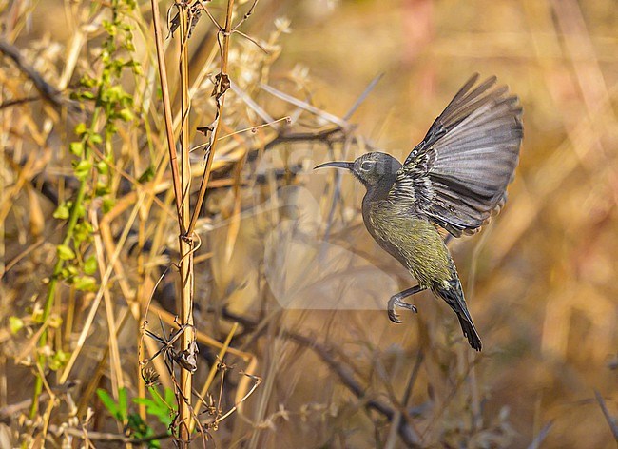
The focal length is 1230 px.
How wide do my fingers need to spread to hold the dried stalk @ x=187, y=244? About 0.4 centimetres
Give me the range from the camera to the dried stalk @ x=187, y=244. About 43.1 centimetres
Camera distance of the bird? About 39.5 centimetres
